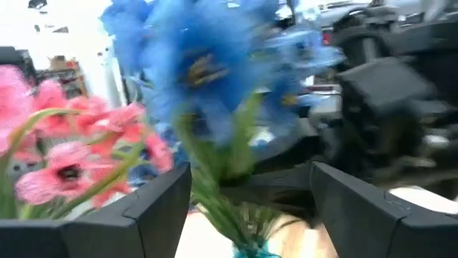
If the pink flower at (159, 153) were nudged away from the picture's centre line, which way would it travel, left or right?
left
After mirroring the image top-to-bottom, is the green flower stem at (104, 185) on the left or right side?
left
